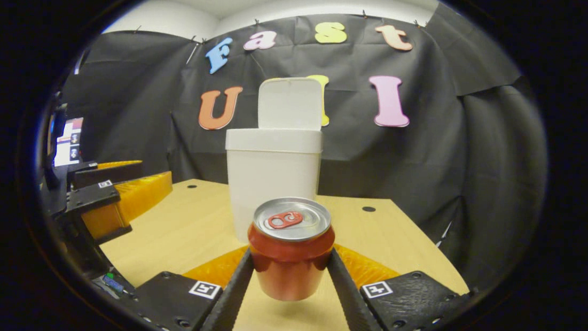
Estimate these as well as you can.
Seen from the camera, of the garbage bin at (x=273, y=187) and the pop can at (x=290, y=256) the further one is the garbage bin.
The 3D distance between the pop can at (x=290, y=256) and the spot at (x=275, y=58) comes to 107.9cm.
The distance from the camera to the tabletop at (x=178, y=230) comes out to 37.2cm.
